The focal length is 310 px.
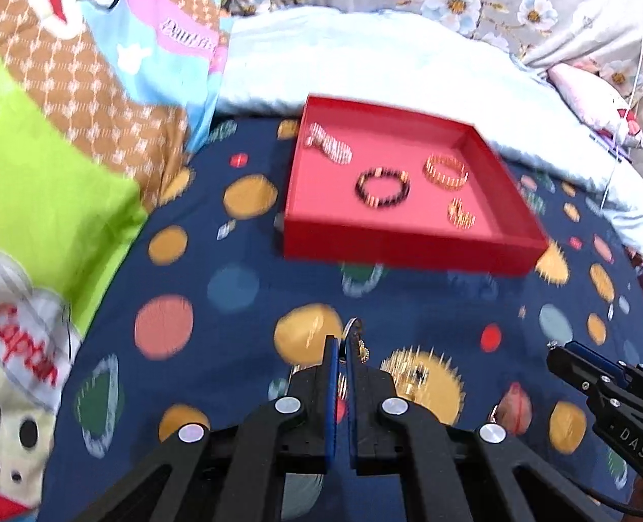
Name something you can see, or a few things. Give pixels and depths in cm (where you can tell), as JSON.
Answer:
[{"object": "red tray", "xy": [408, 247], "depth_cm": 24.2}, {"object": "small earring", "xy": [354, 332]}]

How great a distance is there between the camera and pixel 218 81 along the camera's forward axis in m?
0.38

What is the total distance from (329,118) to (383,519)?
431mm

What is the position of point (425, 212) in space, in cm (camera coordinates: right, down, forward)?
(10.9, -5.1, 31.5)

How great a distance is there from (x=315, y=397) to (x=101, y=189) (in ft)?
0.83

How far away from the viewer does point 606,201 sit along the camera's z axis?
44.0cm

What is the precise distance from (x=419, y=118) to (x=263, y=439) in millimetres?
427

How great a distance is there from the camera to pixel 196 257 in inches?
9.81

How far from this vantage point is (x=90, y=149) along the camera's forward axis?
224mm

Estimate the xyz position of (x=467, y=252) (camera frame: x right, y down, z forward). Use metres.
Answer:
(0.123, -0.007, 0.244)

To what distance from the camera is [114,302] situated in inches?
8.42

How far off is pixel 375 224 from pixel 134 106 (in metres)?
0.33

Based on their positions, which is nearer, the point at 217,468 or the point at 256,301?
the point at 217,468

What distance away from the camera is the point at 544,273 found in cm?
28.2

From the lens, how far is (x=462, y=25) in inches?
32.83

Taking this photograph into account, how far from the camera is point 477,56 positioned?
2.634 ft

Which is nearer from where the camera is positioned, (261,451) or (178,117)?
(261,451)

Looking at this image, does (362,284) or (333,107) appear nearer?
(362,284)
